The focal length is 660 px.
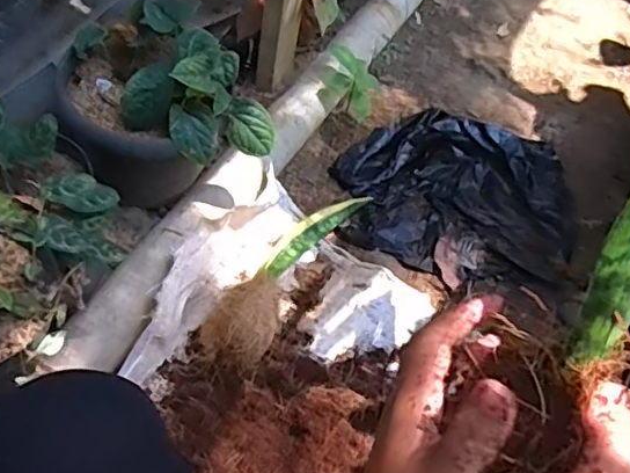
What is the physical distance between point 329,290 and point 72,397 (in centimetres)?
58.5

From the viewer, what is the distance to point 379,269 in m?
1.018

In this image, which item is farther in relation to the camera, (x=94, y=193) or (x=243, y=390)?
(x=243, y=390)

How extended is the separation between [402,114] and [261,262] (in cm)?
43.4

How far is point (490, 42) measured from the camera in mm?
1478

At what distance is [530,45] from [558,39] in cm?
7.8

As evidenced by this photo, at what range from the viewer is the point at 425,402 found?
0.337 meters

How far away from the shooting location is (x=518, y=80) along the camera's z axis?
1.418 m

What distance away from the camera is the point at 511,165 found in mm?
1219

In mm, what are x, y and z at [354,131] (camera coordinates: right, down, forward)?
(71, -196, 1218)

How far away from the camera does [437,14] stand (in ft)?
4.855

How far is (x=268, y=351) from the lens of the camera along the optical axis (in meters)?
0.903

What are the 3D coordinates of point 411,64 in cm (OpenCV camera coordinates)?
(19.7, -35.8, 135.9)

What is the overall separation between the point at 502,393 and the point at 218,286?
2.347 feet

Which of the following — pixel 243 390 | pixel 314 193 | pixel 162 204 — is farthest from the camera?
pixel 314 193

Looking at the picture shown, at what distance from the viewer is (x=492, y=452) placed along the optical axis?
29.9cm

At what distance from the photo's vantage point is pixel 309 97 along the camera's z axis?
3.693 ft

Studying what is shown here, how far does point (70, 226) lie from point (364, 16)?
0.823 meters

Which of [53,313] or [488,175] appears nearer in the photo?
[53,313]

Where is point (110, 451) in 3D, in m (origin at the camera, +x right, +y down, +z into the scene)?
(-0.138, 0.142, 0.446)

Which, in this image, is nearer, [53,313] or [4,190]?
[53,313]

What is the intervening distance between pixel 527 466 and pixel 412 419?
0.054 metres

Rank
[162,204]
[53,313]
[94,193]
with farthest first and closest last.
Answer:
[162,204]
[94,193]
[53,313]
